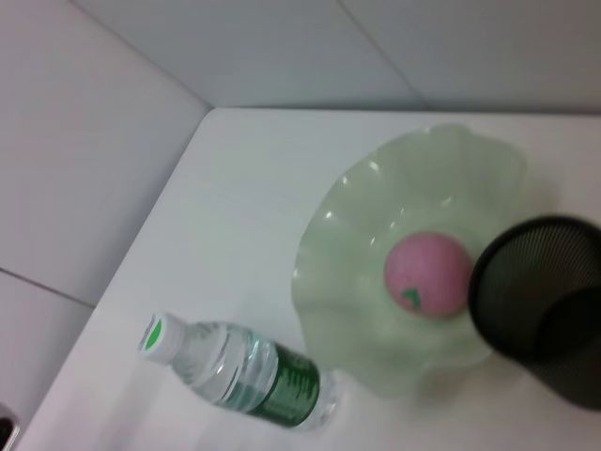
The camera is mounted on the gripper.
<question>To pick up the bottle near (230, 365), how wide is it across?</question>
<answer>5.8 centimetres</answer>
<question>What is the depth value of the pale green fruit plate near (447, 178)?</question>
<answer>48.1 centimetres</answer>
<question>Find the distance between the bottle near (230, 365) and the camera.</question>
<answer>40.6 centimetres</answer>
